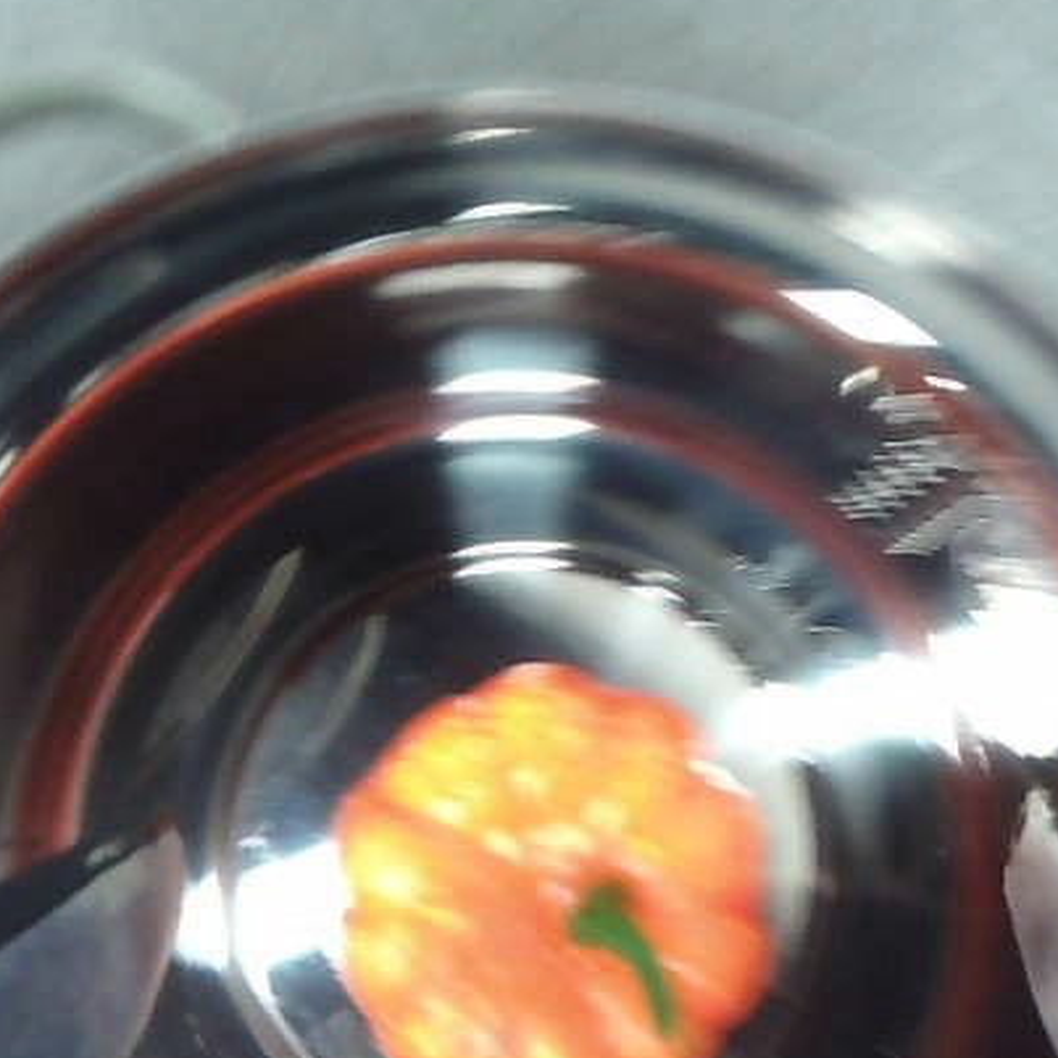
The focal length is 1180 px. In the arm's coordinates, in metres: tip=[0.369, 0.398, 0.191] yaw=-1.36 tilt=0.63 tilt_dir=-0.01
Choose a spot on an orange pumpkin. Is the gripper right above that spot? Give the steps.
Orange pumpkin: at (559, 890)
Going straight down, the gripper lands at: (537, 856)
Error right in the image ≈ 0.004 m
Error up in the image ≈ -0.005 m
Image right, in the arm's axes = (cos(yaw), sin(yaw)) = (cos(-1.36), sin(-1.36)) = (0.209, -0.978)
Image up, in the arm's axes = (-sin(yaw), cos(yaw)) = (0.978, 0.209)
Move = error right × image right + error up × image up = 0.004 × (0.209, -0.978) + (-0.005) × (0.978, 0.209) = (-0.004, -0.005) m
New position = tip + move = (0.369, 0.398) + (-0.004, -0.005) = (0.365, 0.393) m
Length of the move = √((-0.004)² + (-0.005)²) = 0.006 m
Lined up (within 0.02 m)? 0.006 < 0.02, so yes
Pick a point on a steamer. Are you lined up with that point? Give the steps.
Steamer: at (530, 167)
Going straight down, the gripper lands at: (537, 856)
Error right in the image ≈ -0.005 m
Error up in the image ≈ 0.117 m
Image right, in the arm's axes = (cos(yaw), sin(yaw)) = (cos(-1.36), sin(-1.36)) = (0.209, -0.978)
Image up, in the arm's axes = (-sin(yaw), cos(yaw)) = (0.978, 0.209)
Move = error right × image right + error up × image up = -0.005 × (0.209, -0.978) + 0.117 × (0.978, 0.209) = (0.113, 0.029) m
New position = tip + move = (0.369, 0.398) + (0.113, 0.029) = (0.482, 0.427) m
Length of the move = √(0.113² + 0.029²) = 0.117 m
Lined up (within 0.02 m)? 0.117 ≥ 0.02, so no
